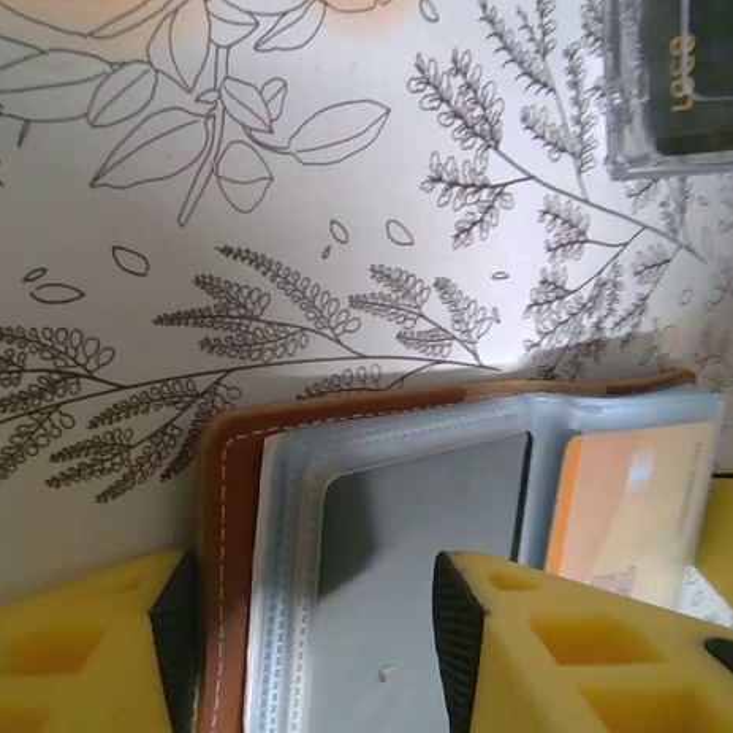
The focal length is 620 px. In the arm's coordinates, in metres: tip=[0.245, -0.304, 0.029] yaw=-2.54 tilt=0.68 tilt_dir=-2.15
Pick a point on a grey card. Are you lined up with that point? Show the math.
Grey card: at (421, 512)
Where the gripper would land if it went straight down: (302, 567)
Error right in the picture ≈ 0.025 m
Error up in the picture ≈ 0.002 m
Picture right, in the arm's axes = (cos(yaw), sin(yaw)) = (cos(-2.54), sin(-2.54)) = (-0.824, -0.566)
Picture up, in the arm's axes = (-sin(yaw), cos(yaw)) = (0.566, -0.824)
Move = error right * picture right + error up * picture up = 0.025 * (-0.824, -0.566) + 0.002 * (0.566, -0.824) = (-0.019, -0.016) m
Target = tip + move = (0.245, -0.304) + (-0.019, -0.016) = (0.226, -0.320) m
Length of the move = sqrt((-0.019)^2 + (-0.016)^2) = 0.025 m
Lined up (within 0.02 m)? 0.025 >= 0.02, so no
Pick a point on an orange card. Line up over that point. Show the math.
Orange card: at (629, 504)
Where the gripper would land if it went straight down: (302, 567)
Error right in the picture ≈ 0.086 m
Error up in the picture ≈ -0.012 m (as if seen from straight overhead; perspective puts the point's pixel above the landing spot)
Picture right, in the arm's axes = (cos(yaw), sin(yaw)) = (cos(-2.54), sin(-2.54)) = (-0.824, -0.566)
Picture up, in the arm's axes = (-sin(yaw), cos(yaw)) = (0.566, -0.824)
Move = error right * picture right + error up * picture up = 0.086 * (-0.824, -0.566) + (-0.012) * (0.566, -0.824) = (-0.078, -0.039) m
Target = tip + move = (0.245, -0.304) + (-0.078, -0.039) = (0.167, -0.343) m
Length of the move = sqrt((-0.078)^2 + (-0.039)^2) = 0.087 m
Lined up before moving (within 0.02 m)? 0.087 >= 0.02, so no
